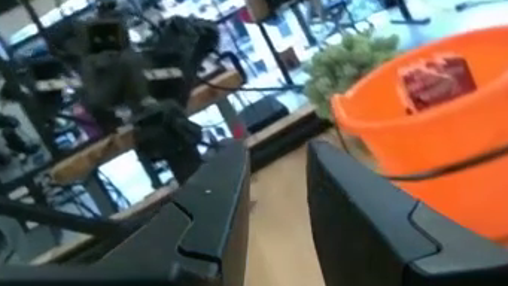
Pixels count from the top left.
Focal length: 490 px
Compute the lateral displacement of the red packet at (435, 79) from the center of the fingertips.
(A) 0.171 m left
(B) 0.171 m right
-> B
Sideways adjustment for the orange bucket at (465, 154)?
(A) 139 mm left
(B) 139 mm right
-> B
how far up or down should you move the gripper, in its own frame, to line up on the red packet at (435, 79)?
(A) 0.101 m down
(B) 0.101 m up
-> A
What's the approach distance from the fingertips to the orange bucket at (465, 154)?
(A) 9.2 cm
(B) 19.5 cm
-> B
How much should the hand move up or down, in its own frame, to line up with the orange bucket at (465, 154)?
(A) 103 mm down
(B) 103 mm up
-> A
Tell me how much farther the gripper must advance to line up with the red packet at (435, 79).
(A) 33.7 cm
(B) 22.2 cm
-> A
